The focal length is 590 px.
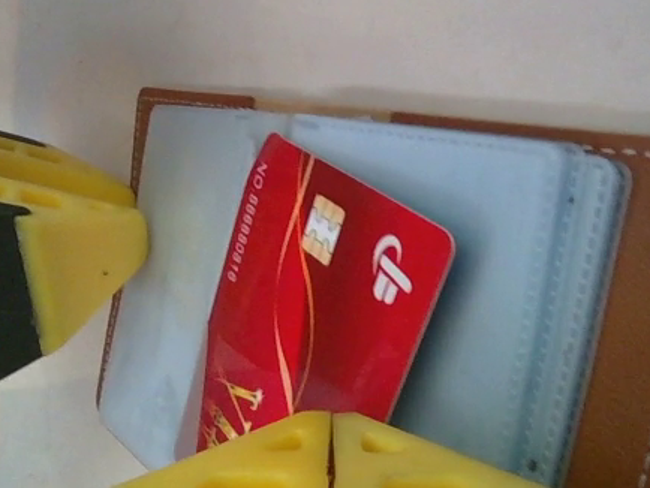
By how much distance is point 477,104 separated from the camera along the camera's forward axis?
3.91 inches

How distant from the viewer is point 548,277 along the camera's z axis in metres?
0.083

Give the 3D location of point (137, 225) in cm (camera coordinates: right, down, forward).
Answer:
(-4.9, -0.5, 15.4)

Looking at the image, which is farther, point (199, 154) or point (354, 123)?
point (199, 154)

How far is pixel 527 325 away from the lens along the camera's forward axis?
0.085 meters

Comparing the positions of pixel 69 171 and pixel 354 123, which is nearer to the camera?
pixel 354 123

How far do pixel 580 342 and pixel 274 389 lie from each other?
56 mm

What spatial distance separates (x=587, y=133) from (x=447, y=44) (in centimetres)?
3.1

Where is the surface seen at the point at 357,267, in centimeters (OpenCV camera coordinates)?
(0.5, 0.4, 9.8)

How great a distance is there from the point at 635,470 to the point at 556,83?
0.056 m

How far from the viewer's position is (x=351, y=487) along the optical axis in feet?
0.224

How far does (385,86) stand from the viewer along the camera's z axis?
0.114m

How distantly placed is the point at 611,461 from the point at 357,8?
93 mm

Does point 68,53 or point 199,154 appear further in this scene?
point 68,53

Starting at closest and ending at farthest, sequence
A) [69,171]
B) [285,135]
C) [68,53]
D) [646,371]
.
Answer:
[646,371] < [285,135] < [69,171] < [68,53]

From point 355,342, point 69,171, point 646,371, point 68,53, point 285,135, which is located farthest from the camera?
point 68,53

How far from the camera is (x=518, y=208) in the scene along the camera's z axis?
0.085 metres

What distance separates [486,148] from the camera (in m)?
0.089

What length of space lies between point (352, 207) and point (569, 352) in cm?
4.0

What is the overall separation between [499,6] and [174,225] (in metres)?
0.095

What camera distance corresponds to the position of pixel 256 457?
2.97 inches

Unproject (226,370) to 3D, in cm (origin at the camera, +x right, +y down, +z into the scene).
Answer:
(-2.1, 2.6, 12.4)

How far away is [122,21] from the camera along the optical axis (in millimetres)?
193
